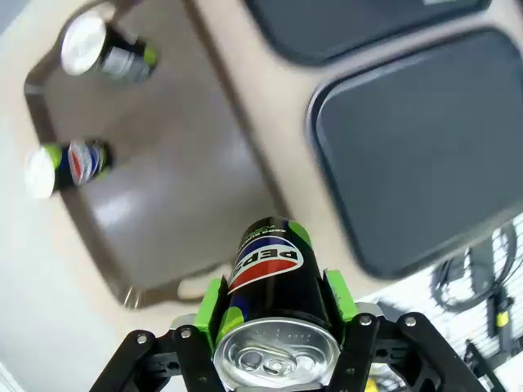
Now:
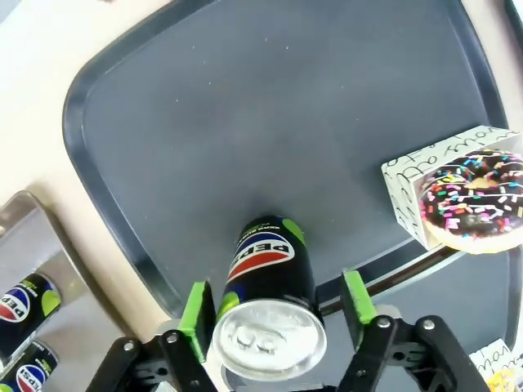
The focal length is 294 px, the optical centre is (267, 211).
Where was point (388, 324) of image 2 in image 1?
on the gripper
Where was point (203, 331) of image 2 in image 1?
on the gripper
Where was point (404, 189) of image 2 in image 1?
out of view
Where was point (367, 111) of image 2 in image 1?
out of view
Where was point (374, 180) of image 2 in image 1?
out of view
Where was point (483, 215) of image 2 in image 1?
out of view
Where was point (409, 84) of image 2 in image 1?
out of view
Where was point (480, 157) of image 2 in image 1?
out of view
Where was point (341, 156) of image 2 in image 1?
out of view
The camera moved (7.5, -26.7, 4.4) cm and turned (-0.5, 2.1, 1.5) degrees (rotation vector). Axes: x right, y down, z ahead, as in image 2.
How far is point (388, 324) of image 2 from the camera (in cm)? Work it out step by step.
Same point in image 1: it moves with the camera, so can't triangulate
Estimated depth ≈ 9.3 cm
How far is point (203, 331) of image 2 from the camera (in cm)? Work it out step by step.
Same point in image 1: it moves with the camera, so can't triangulate
Estimated depth ≈ 11.0 cm
